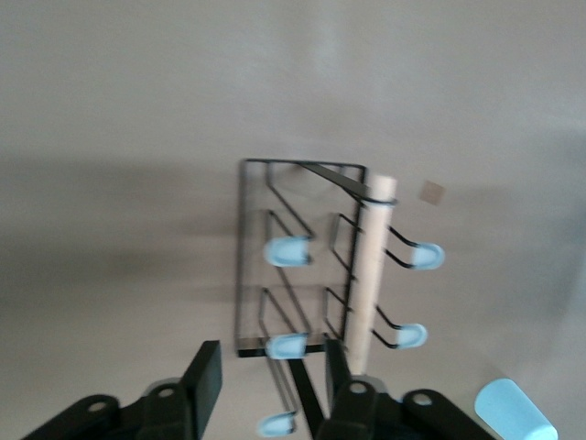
Is the camera closer to the spot at column 275, row 226 than to the spot at column 559, row 353?
Yes
From this vantage point, how far off is the spot at column 84, row 42? A rough figure will do.
Approx. 30 centimeters
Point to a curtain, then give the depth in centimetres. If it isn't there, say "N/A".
N/A
